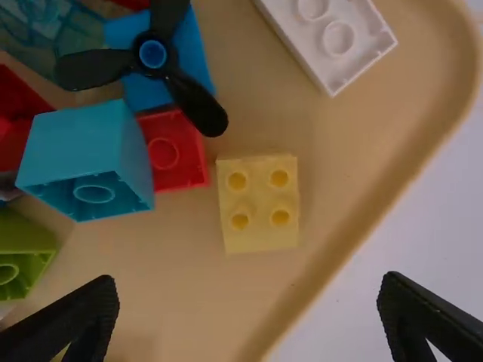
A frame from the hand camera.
Q1. Would pulling the teal block at pixel (87, 157) to the left bring it closer to the centre of the photo?
A1. No.

Q2. To guide a person at the camera from the red block at pixel (171, 148) to the yellow block at pixel (259, 204), do I say go left or right?
A2. Right.

Q3. Counting items across the picture from one side, which side, right or left, should you count from for the white block at pixel (332, 38) to be counted before the red block at pixel (171, 148)?
A3. Right.

Q4. If a scanner read the photo column by column starting from the right, which would it reach first: the yellow block at pixel (259, 204) or the black propeller?
A4. The yellow block.

Q5. Suppose I mirror this picture across its vertical axis. Would the teal block at pixel (87, 157) then appear on the left or right?
A5. Right.

Q6. Would shifting the black propeller to the left, in the camera's view, reduce its clearance from the white block at pixel (332, 38)?
A6. No.

